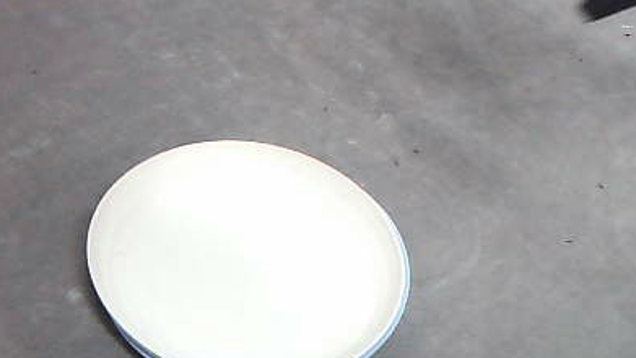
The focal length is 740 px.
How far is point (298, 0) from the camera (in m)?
0.730
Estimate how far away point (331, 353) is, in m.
0.474
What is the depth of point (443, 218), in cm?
58.3
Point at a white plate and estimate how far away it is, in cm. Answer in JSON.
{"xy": [246, 261], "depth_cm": 50.9}
